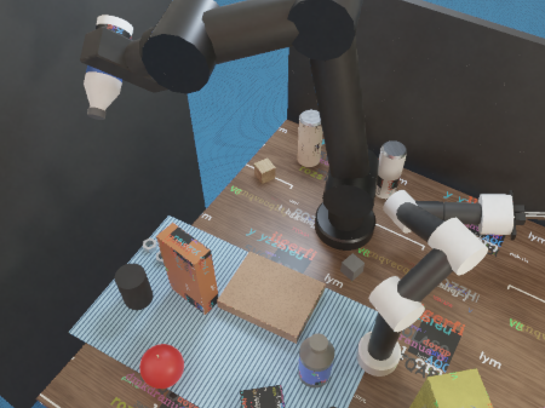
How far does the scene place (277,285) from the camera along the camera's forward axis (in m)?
1.023

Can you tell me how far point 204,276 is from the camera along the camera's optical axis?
928mm

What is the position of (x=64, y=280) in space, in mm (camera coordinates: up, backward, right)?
(-198, -1401, -537)

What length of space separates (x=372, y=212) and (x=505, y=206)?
0.870ft

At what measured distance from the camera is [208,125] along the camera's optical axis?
88.19 inches

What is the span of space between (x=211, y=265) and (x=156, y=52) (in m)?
0.367

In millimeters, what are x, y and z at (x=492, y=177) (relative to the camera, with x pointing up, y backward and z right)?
(58, -1162, 477)

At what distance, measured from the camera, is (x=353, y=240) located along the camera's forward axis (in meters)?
1.083

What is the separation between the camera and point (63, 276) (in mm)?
1391

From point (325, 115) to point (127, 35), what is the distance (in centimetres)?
37.7

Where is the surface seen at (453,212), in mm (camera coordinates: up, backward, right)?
(-16, -994, 336)

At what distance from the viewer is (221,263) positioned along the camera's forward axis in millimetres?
1087

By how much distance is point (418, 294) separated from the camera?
0.777 m

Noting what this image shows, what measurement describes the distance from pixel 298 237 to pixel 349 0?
528 mm

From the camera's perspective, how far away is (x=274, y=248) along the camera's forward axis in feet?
3.650

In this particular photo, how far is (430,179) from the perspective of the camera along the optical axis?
48.56 inches
